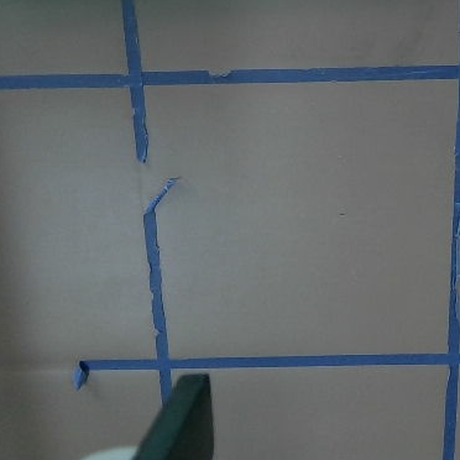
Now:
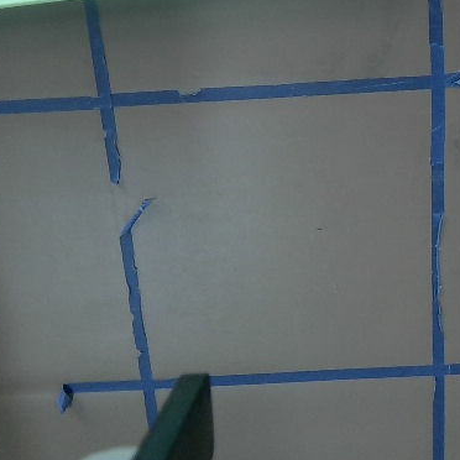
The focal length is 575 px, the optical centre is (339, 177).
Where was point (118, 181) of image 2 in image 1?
[144, 159]
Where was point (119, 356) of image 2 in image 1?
[137, 335]
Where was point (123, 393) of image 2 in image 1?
[138, 372]
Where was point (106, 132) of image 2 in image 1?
[135, 110]
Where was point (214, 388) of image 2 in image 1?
[230, 370]
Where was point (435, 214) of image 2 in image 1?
[457, 203]
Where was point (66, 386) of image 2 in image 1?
[82, 363]
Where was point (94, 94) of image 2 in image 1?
[125, 72]
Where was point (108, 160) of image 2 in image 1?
[136, 137]
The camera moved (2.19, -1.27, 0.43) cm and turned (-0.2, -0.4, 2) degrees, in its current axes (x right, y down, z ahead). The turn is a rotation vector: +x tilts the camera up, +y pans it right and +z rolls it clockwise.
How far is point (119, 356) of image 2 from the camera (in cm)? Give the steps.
Same point in image 1: (137, 335)
Lens distortion: small
Corrected for the turn = (137, 335) rotated by (0.2, 0.4, -2) degrees = (147, 339)
Disparity in x = 147 − 119 = 28 px
Pixels from centre = 147 − 339 = -192 px
Depth = (focal length × move right − pixels from centre × move ahead) ÷ disparity = (575 × 2.19 − (-192) × 0.43) ÷ 28 = (1259.25 − (-82.56)) ÷ 28 = 1341.81 ÷ 28 = 47.9 cm
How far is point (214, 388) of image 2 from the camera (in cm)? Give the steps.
Same point in image 1: (230, 370)
Lens distortion: small
Corrected for the turn = (230, 370) rotated by (0.2, 0.4, -2) degrees = (241, 371)
Disparity in x = 241 − 214 = 27 px
Pixels from centre = 241 − 339 = -98 px
Depth = (focal length × move right − pixels from centre × move ahead) ÷ disparity = (575 × 2.19 − (-98) × 0.43) ÷ 27 = (1259.25 − (-42.14)) ÷ 27 = 1301.39 ÷ 27 = 48.2 cm
